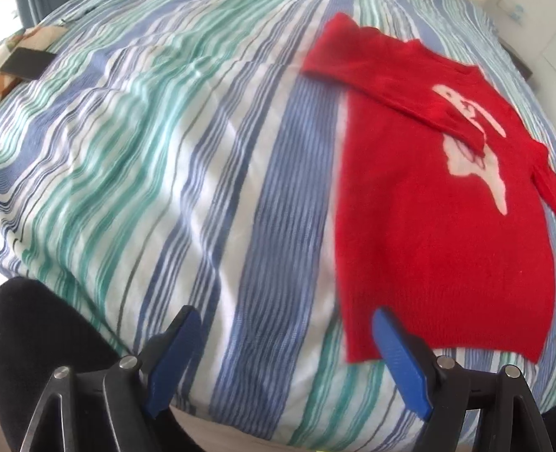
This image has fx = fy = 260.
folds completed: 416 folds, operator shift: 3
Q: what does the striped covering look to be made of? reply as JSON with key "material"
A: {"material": "fabric"}
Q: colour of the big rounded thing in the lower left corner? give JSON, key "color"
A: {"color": "black"}
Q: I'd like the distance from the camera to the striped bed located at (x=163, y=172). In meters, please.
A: 0.185 meters.
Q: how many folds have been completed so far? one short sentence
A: 416 folds have been completed.
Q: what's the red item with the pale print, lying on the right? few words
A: a long-sleeved top
